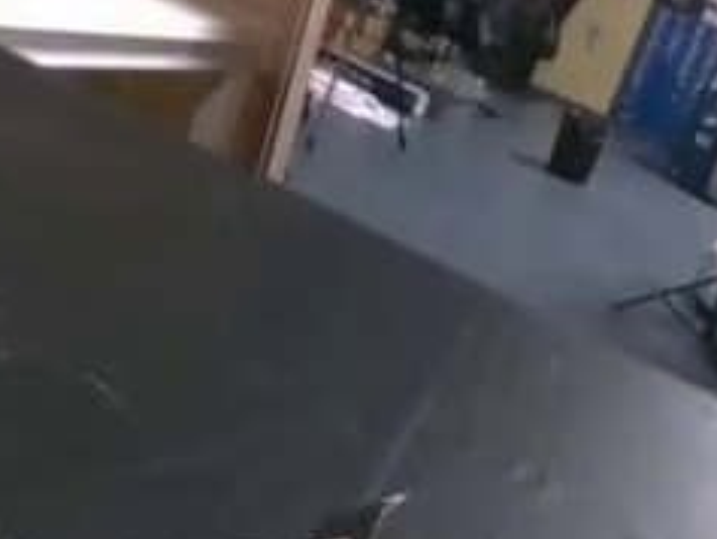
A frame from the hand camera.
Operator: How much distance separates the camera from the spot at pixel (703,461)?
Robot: About 0.48 m from the camera.
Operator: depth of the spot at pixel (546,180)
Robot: The spot at pixel (546,180) sits about 4.98 m away.
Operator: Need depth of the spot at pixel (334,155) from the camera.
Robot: It's roughly 4.04 m from the lens.
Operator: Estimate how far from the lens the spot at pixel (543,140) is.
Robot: Around 5.98 m.
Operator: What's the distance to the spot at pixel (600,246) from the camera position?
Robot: It's about 4.15 m away.
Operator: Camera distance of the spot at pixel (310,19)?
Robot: I'd estimate 1.13 m.
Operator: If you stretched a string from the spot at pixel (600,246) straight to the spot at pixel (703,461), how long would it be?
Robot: About 3.77 m, straight-line.
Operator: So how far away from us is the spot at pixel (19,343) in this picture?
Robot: Looks like 0.40 m.
